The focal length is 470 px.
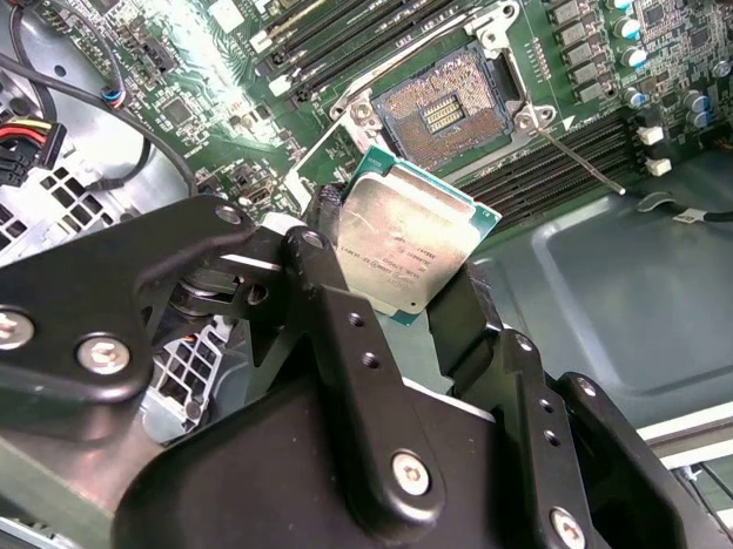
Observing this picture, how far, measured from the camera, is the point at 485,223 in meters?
0.147

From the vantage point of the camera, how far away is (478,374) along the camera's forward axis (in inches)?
4.73

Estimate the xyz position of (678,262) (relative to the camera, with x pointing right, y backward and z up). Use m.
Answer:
(0.148, -0.220, 0.006)

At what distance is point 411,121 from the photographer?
0.800 feet

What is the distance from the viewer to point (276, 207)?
27.8 cm

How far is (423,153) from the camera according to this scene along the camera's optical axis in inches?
10.02

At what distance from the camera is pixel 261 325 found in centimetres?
11.7

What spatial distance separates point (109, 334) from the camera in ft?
0.214

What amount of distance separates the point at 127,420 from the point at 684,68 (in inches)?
11.06

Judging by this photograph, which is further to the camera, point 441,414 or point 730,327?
point 730,327

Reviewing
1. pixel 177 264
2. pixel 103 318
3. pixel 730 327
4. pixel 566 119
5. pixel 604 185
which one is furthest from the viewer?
pixel 604 185

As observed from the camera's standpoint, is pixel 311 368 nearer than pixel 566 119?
Yes

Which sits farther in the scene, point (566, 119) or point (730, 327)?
point (566, 119)

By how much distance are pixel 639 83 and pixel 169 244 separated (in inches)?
9.65

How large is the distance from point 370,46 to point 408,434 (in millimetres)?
203

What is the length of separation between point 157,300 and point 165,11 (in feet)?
0.629

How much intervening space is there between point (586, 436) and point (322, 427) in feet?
0.217

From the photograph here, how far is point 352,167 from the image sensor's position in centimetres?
26.2

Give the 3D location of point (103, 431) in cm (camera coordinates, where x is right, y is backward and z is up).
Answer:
(-3.5, -6.1, -2.1)

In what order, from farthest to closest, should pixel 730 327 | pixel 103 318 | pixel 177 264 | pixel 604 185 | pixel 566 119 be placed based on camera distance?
pixel 604 185
pixel 566 119
pixel 730 327
pixel 177 264
pixel 103 318

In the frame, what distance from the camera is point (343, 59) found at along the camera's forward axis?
0.226 m

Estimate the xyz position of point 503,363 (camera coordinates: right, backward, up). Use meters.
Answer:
(0.033, -0.114, -0.022)
